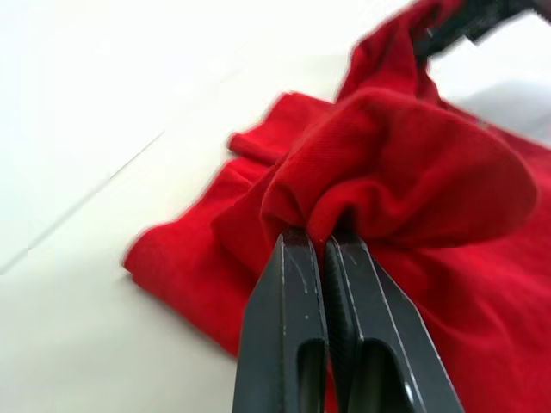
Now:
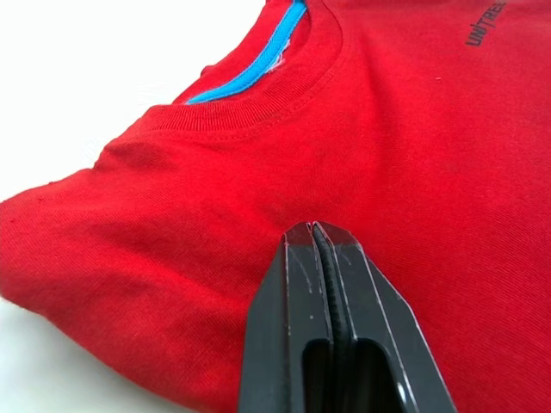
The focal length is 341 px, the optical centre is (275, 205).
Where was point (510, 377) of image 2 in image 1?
out of view
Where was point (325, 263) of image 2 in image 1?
on the gripper
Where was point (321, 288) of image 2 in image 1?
on the gripper
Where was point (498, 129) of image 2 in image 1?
out of view
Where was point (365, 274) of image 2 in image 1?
on the gripper
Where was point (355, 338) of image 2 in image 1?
on the gripper
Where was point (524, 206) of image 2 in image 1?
out of view
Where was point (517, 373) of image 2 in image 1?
out of view
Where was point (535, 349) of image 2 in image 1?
out of view
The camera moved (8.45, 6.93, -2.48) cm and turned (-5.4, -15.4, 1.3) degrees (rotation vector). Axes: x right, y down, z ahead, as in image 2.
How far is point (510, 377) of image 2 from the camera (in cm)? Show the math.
Match in image 1: out of view, so can't triangulate
Estimated depth ≈ 7.3 cm
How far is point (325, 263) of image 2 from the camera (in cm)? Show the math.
Match in image 1: it moves with the camera, so can't triangulate
Estimated depth ≈ 7.2 cm
